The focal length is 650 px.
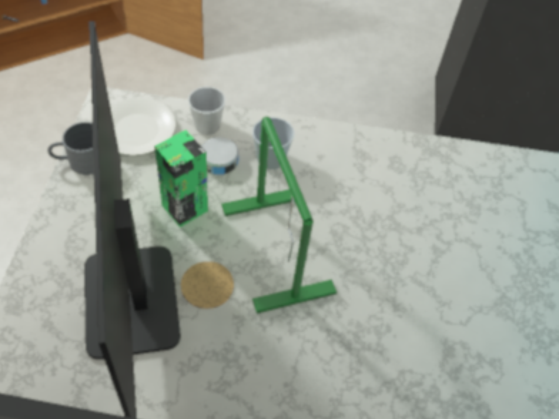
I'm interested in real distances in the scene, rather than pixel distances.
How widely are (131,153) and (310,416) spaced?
667 mm

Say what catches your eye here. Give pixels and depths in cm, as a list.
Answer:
- monitor [157, 260]: 126.3 cm
- mug [77, 141]: 140.8 cm
- cup [207, 104]: 148.2 cm
- box [183, 177]: 120.7 cm

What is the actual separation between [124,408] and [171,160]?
466mm

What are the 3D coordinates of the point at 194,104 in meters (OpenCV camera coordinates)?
(-0.192, -0.237, 1.461)

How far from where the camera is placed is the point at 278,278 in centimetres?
127.0

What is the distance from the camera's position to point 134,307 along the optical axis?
118.4 cm

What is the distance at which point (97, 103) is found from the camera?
0.935 metres

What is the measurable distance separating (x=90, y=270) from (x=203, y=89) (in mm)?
480

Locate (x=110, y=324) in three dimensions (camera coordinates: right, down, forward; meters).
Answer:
(-0.204, 0.139, 0.783)

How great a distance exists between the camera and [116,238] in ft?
3.264

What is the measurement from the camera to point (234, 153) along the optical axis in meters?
1.404

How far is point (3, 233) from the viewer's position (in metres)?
2.237

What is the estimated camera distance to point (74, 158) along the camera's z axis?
1345mm

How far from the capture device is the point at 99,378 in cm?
112.8

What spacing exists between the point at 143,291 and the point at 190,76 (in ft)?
5.813
